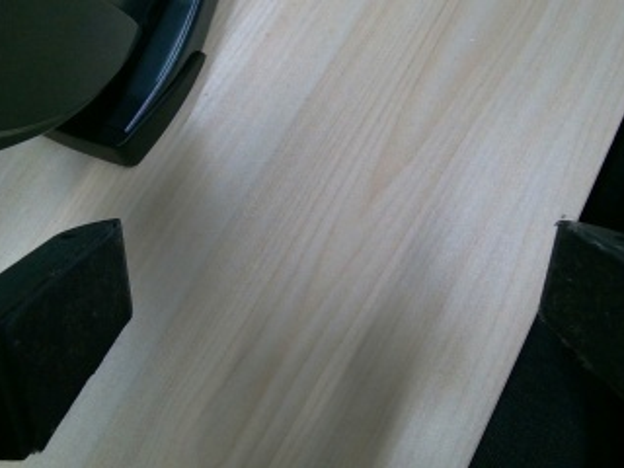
i need the depth for the spot at 229,334
Answer in cm. Answer in JSON.
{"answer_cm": 14.1}
Can you tell how far the spot at 377,209 is from the camera in cm? Answer in JSON.
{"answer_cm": 15.1}
please estimate depth for the spot at 490,18
Answer in cm. Answer in JSON.
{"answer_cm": 16.7}
Distance of the spot at 344,420 from camera < 6cm? Answer in JSON.
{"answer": false}
The spot at 145,24 is how far from the spot at 344,420 in cm? Answer in JSON.
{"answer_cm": 14.9}
